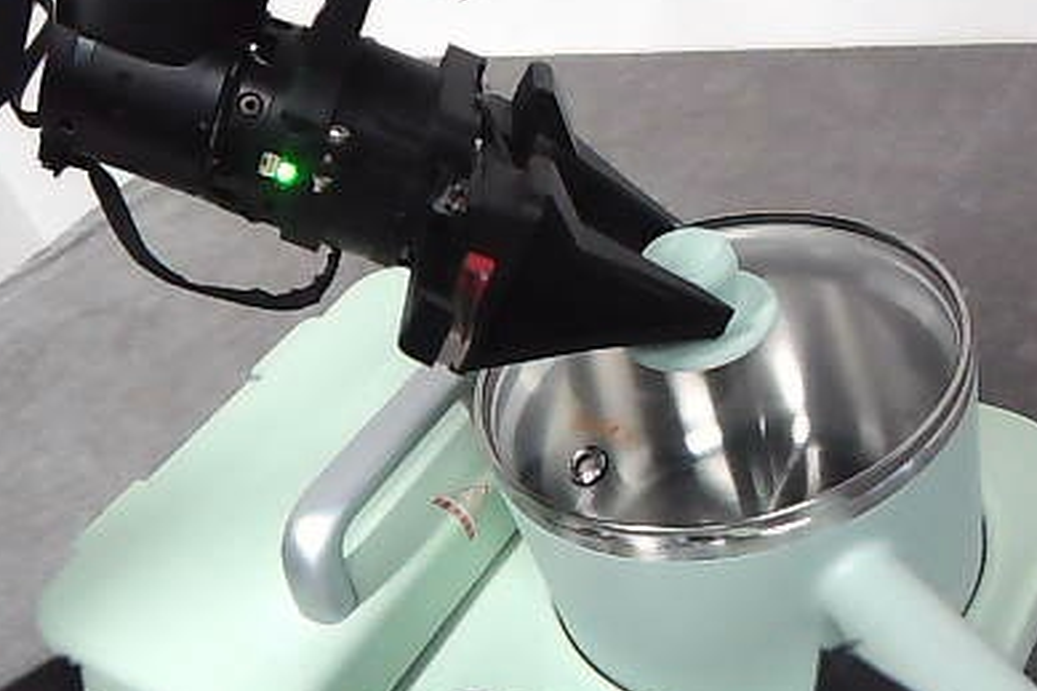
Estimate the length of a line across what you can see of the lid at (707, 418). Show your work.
Physical size ≈ 14.8 cm
Endpoints: (548, 524), (939, 265)
Size in the image = √((939 - 548)² + (524 - 265)²) = 469 px
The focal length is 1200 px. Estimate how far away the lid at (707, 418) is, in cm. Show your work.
Depth = focal length · physical size / size in the image = 1200 · 14.8 / 469 = 37.9 cm
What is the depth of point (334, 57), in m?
0.31
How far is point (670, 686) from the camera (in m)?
0.39
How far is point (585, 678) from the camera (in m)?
0.42
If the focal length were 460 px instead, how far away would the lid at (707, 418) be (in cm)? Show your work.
Depth = focal length · physical size / size in the image = 460 · 14.8 / 469 = 14.5 cm
